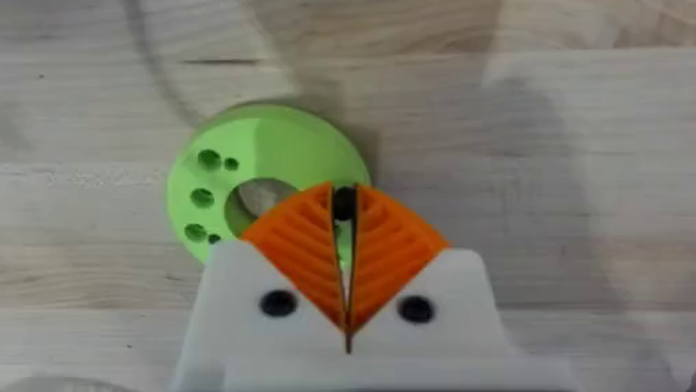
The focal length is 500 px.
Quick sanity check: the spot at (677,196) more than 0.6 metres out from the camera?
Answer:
No
